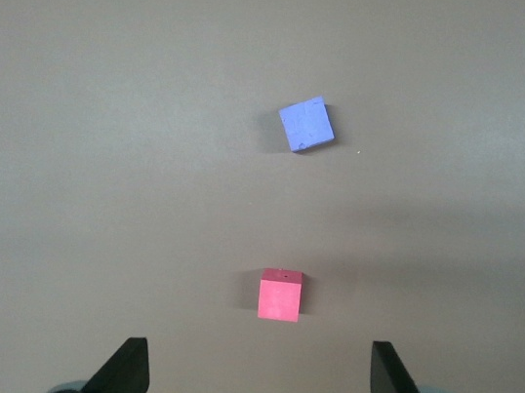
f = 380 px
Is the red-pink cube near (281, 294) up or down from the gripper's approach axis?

Move down.

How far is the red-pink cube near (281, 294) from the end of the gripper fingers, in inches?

15.3 inches, roughly.

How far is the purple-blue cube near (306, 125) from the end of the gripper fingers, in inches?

15.7 inches, roughly.

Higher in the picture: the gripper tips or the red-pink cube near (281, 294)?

The red-pink cube near (281, 294) is higher in the picture.

